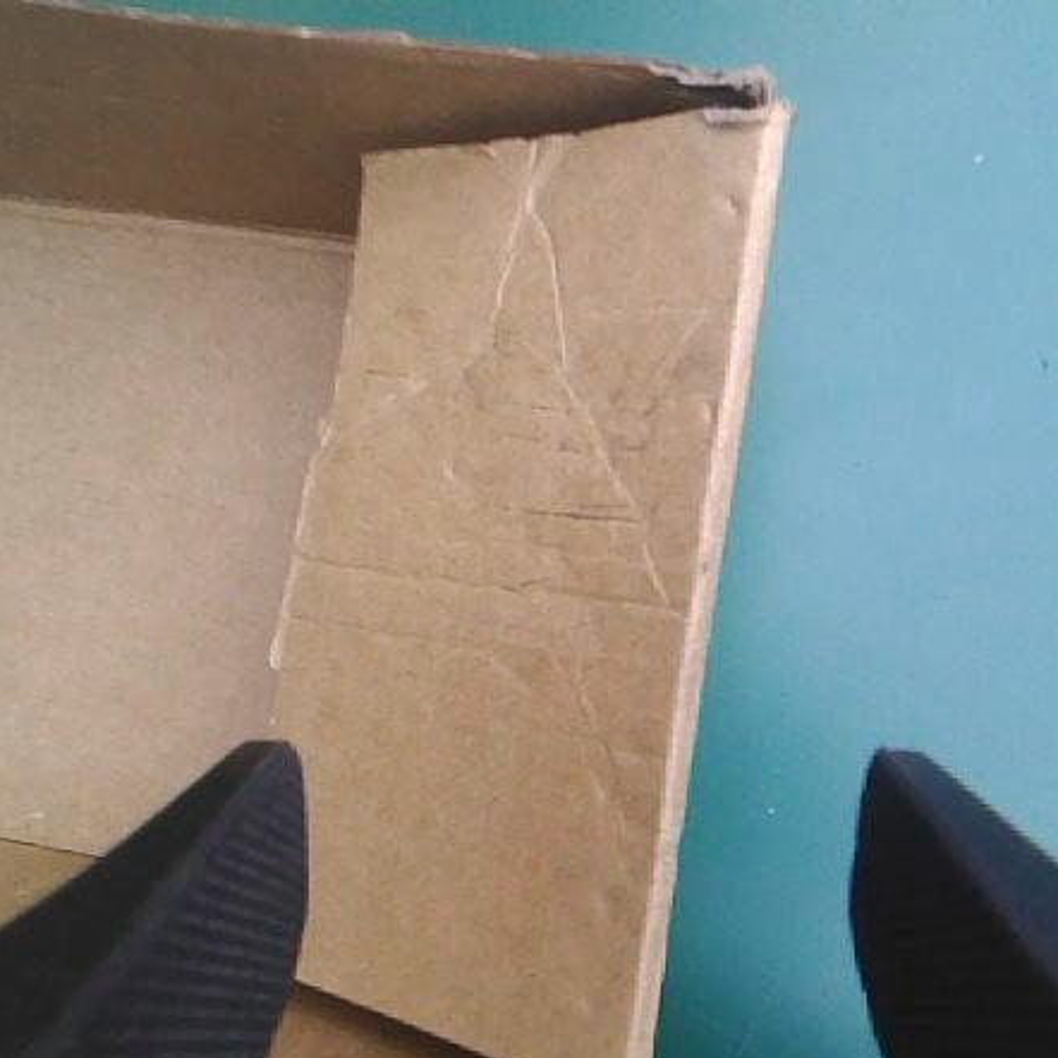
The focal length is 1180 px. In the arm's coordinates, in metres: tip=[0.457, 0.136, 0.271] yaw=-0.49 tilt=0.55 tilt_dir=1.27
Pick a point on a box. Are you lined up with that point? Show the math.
Box: pixel (274, 381)
Where the gripper would land: (621, 793)
Offset right in the image ~ -0.102 m
Offset up in the image ~ 0.101 m
Image right, in the arm's axes = (cos(yaw), sin(yaw)) = (cos(-0.49), sin(-0.49)) = (0.882, -0.471)
Image up, in the arm's axes = (-sin(yaw), cos(yaw)) = (0.471, 0.882)
Move = offset right * image right + offset up * image up = -0.102 * (0.882, -0.471) + 0.101 * (0.471, 0.882) = (-0.042, 0.137) m
New position = tip + move = (0.457, 0.136) + (-0.042, 0.137) = (0.415, 0.273) m
Length of the move = sqrt((-0.042)**2 + 0.137**2) = 0.143 m
Lined up (within 0.02 m)? 0.143 >= 0.02, so no
